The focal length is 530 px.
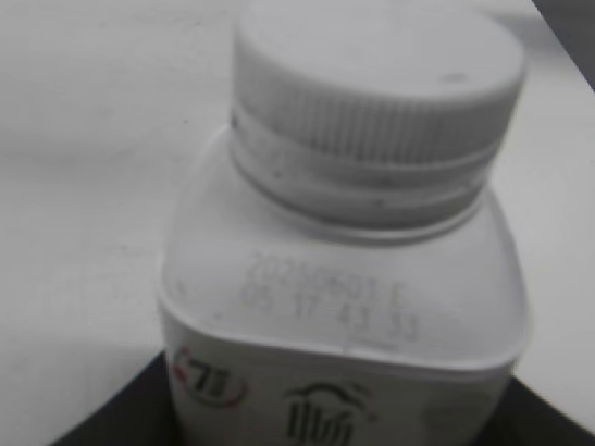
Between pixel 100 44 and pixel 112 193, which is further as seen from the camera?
pixel 100 44

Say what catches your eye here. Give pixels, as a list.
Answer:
- cap [379, 96]

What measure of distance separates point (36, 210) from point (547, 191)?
20.8 centimetres

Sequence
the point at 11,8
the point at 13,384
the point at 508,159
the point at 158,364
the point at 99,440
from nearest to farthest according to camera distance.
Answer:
the point at 99,440 → the point at 158,364 → the point at 13,384 → the point at 508,159 → the point at 11,8

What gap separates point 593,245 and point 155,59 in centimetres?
23.3

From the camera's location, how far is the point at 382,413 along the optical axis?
0.259 ft

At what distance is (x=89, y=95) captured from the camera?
0.861ft

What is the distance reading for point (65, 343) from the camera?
0.159 m

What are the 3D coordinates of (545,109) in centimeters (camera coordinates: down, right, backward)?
(-6.1, 13.3, -28.4)

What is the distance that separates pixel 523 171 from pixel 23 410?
21.3 centimetres

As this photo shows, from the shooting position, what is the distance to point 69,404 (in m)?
0.146

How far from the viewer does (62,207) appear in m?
0.202

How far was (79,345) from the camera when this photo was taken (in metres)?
0.159

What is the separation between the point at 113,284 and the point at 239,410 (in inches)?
4.33

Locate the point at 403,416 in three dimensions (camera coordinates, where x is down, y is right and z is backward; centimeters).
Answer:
(2.8, 1.5, -8.0)

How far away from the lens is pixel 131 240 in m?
0.193

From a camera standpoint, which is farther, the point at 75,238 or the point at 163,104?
the point at 163,104

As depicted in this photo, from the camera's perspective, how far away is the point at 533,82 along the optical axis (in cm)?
30.5
